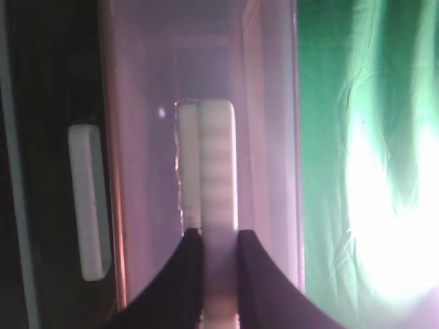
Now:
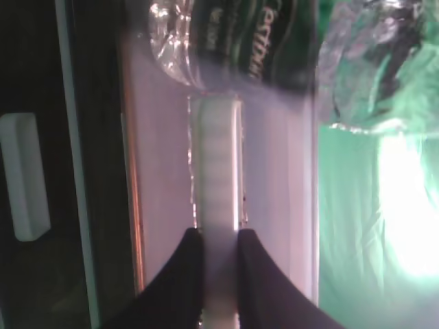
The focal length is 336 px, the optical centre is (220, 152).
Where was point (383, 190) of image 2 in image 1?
[353, 207]
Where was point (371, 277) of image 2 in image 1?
[345, 300]
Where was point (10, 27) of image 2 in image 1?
out of view
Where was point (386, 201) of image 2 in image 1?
[356, 219]
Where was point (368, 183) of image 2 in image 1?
[338, 201]
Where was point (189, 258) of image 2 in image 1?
on the gripper
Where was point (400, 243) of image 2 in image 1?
[372, 262]
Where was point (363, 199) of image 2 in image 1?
[333, 217]
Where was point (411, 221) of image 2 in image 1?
[381, 238]
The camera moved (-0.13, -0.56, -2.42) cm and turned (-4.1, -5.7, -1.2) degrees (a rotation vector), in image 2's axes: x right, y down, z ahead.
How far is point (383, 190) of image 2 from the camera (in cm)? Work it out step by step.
Same point in image 1: (353, 207)
Lens distortion: small
Without the rotation = (353, 207) rotated by (4.1, 5.7, 1.2) degrees = (391, 188)
Parallax in x = 391 − 383 = 8 px, too small to triangulate
Estimated depth ≈ 50.3 cm
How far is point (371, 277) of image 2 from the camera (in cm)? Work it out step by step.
Same point in image 1: (345, 300)
Lens distortion: small
Without the rotation = (345, 300) rotated by (4.1, 5.7, 1.2) degrees = (377, 281)
Parallax in x = 377 − 371 = 6 px, too small to triangulate
Estimated depth ≈ 53.6 cm
